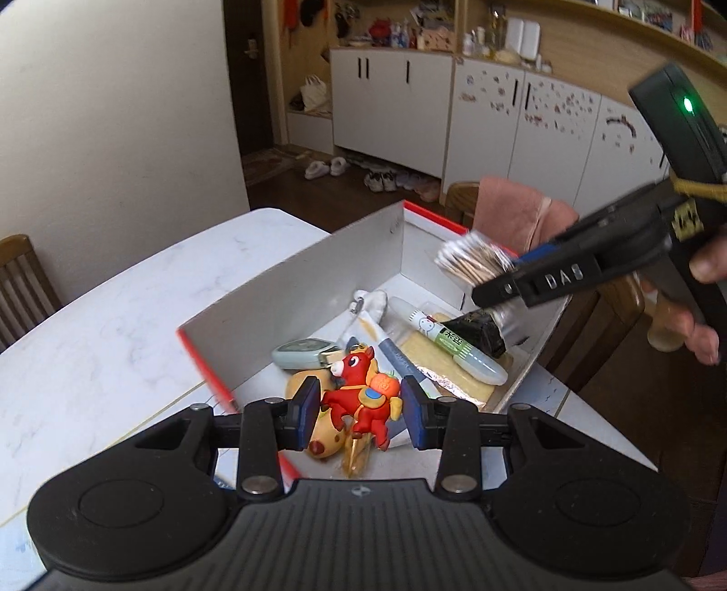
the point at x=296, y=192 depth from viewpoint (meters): 2.32
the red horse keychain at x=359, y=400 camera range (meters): 0.15
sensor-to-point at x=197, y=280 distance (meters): 0.45
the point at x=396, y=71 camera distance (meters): 1.76
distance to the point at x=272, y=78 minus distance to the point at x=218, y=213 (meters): 1.19
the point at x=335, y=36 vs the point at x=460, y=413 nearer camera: point at x=460, y=413
